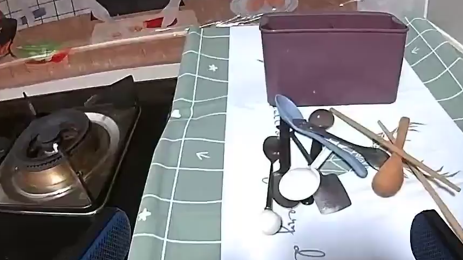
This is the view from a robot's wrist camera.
Operator: How much distance lies between the white spoon seen at (301, 181) and the wooden spoon seen at (389, 179), point to point? In centimeters, please. Answer in JSON.
Robot: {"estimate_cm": 8.8}
Operator: Looking at this photo, what's the depth of the white spoon seen at (301, 181)? In centimeters, please. Answer in JSON.
Robot: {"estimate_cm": 29.9}
Operator: What does the purple utensil holder seen at (320, 57) measure across? In centimeters, please. Answer in JSON.
Robot: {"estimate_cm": 18.1}
